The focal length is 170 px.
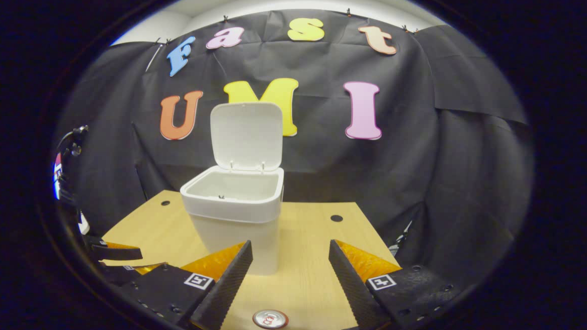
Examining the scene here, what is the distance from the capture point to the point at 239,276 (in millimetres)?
90

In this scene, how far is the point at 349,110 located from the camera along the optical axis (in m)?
0.629

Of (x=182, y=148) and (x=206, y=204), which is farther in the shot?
(x=182, y=148)

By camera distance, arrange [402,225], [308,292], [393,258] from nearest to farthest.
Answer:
[308,292] → [393,258] → [402,225]

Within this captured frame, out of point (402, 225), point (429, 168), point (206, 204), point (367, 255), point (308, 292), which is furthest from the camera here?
point (402, 225)

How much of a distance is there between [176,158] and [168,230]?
45.7 centimetres

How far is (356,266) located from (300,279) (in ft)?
1.155

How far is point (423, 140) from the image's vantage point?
23.22 inches

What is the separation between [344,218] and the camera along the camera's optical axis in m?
0.624

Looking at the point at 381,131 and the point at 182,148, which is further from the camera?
the point at 182,148

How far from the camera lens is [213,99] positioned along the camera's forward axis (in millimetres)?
655

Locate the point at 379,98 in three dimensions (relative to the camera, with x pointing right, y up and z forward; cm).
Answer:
(38.5, 34.5, 59.0)

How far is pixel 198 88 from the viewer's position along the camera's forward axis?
0.647m

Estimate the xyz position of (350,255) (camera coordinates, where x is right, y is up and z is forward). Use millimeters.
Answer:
(46, -80, 101)

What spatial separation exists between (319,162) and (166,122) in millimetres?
886

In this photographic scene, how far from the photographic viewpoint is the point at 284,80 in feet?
2.073

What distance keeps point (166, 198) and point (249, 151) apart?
0.675 m

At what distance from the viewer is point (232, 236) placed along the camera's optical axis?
25.7cm

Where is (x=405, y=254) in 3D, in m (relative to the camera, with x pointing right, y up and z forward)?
(0.730, -0.641, 0.686)

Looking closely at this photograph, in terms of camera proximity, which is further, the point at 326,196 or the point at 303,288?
the point at 326,196

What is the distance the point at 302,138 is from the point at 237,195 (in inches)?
15.26

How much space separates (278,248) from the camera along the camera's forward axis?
444mm

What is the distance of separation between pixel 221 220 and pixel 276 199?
0.359 feet
